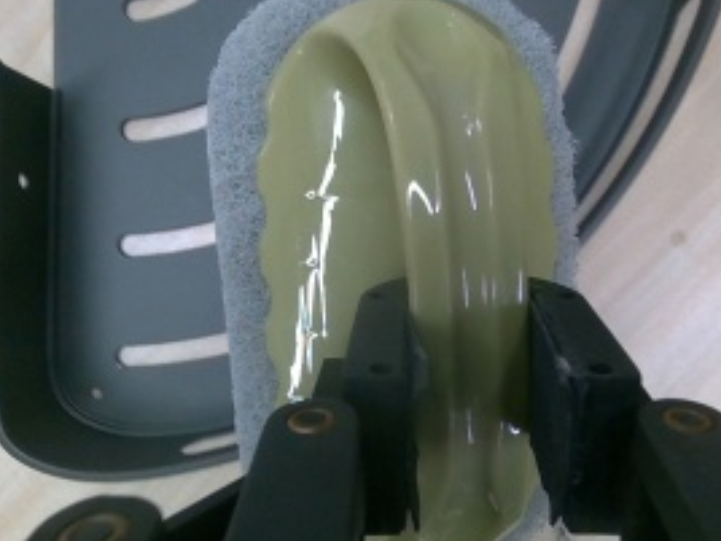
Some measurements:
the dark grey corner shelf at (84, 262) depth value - 0.215 meters
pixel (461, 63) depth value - 0.096 meters
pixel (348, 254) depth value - 0.113 meters
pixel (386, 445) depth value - 0.075 meters
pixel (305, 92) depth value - 0.105 meters
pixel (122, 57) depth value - 0.211 meters
